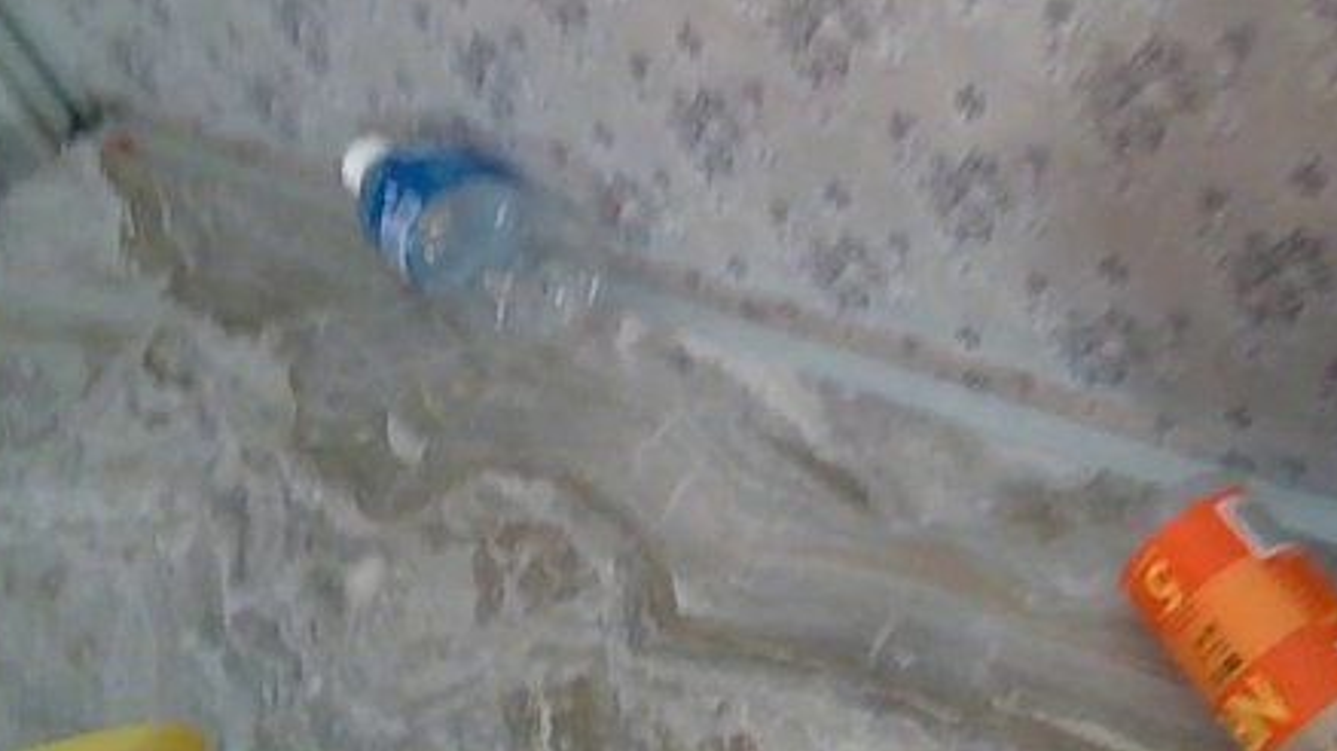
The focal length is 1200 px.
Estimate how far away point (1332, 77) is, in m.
0.354
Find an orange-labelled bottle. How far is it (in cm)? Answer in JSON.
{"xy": [1253, 630], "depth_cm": 38.1}
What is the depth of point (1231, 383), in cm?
46.7
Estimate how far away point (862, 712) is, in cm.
43.1
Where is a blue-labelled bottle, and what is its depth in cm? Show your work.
Location: (438, 218)
Edges: (440, 295), (500, 158)
Apparent size = √((500 - 440)² + (295 - 158)²) = 150 px
Physical size ≈ 7.4 cm
Depth = focal length × physical size / apparent size = 1200 × 7.4 / 150 = 59.2 cm
